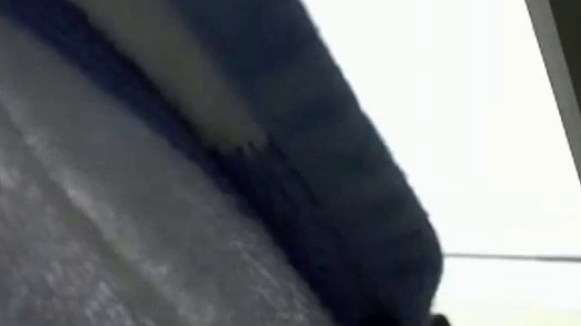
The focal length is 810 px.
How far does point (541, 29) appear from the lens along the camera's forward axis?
913 millimetres

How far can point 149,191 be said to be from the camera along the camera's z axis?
6.65 inches

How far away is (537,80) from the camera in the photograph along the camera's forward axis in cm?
94.9

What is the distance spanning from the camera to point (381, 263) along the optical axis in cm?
16.4

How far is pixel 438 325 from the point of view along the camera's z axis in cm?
15.7

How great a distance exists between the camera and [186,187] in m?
0.170

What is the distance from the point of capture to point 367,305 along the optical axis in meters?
0.165
